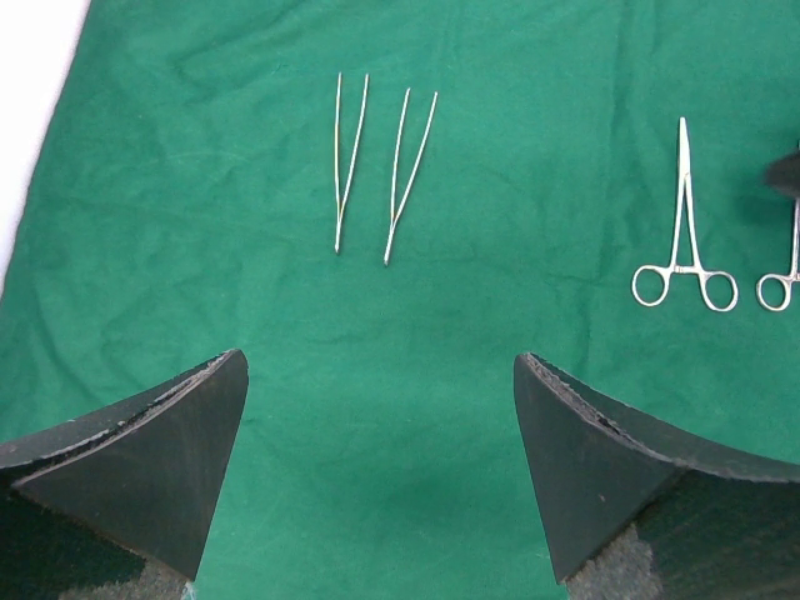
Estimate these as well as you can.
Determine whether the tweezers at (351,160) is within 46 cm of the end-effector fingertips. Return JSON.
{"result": true}
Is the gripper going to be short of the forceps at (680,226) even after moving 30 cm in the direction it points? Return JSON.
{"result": false}
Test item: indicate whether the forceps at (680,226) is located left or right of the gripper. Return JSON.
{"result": "right"}
